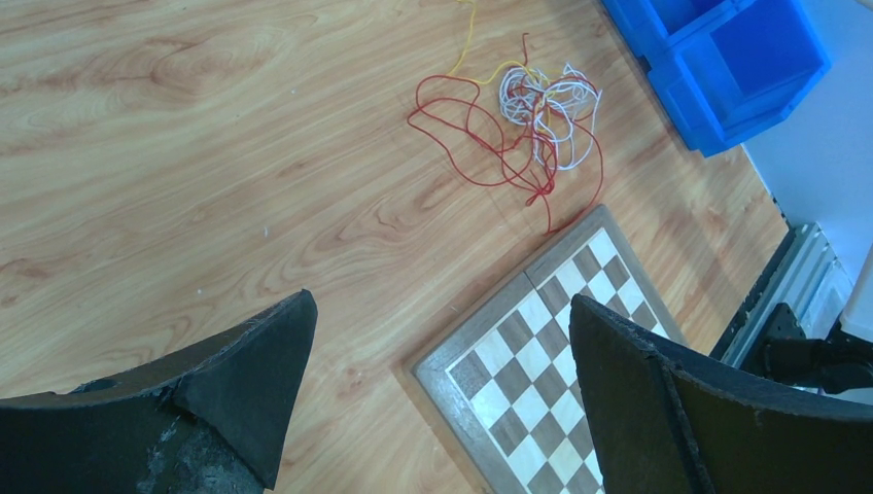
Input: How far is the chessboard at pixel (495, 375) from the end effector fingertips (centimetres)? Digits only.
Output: 25.8
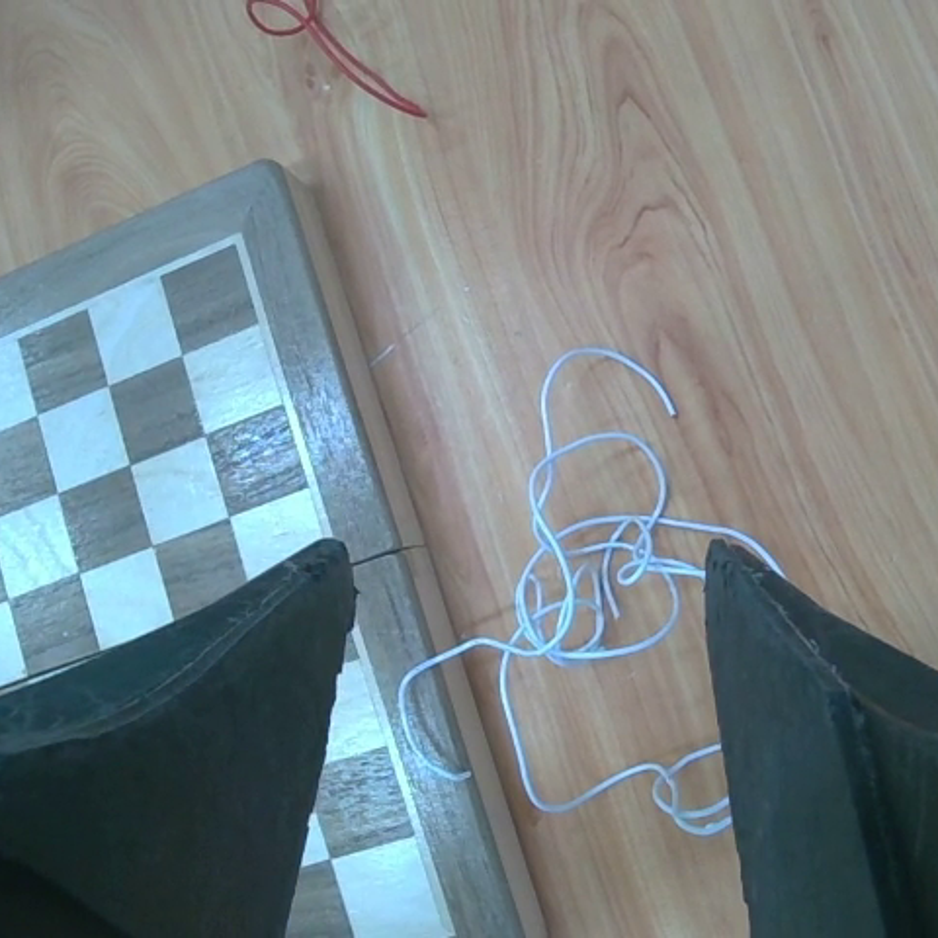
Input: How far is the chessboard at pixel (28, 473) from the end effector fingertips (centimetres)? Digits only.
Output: 23.6
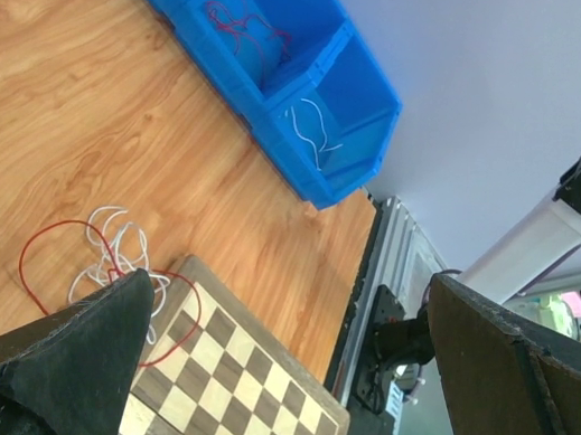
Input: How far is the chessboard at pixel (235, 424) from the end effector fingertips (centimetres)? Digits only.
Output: 35.2
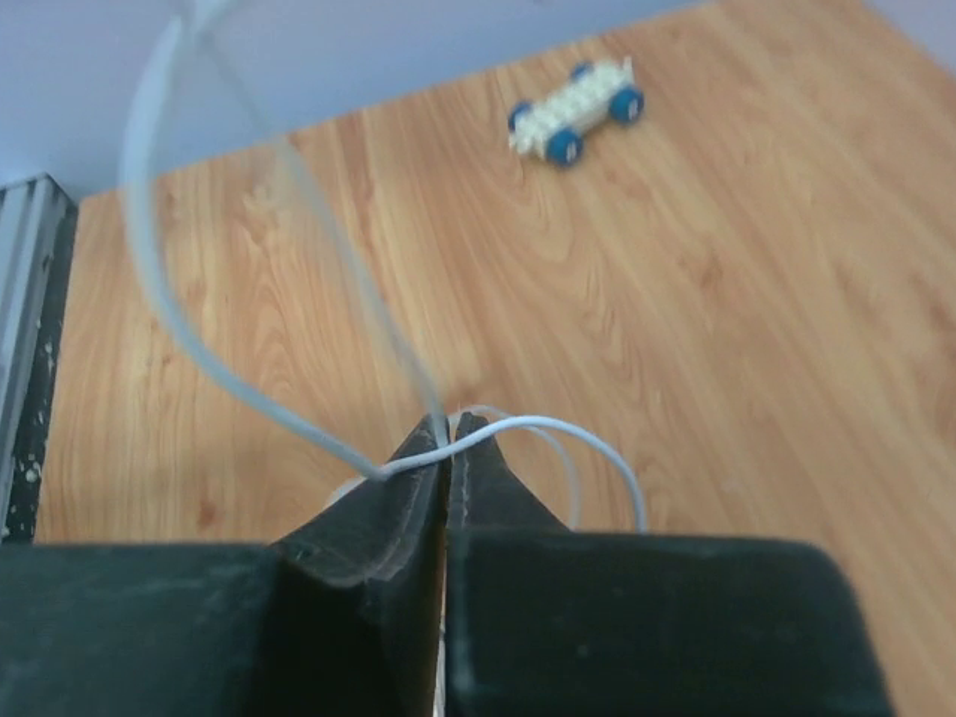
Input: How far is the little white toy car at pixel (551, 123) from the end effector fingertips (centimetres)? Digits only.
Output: 38.9
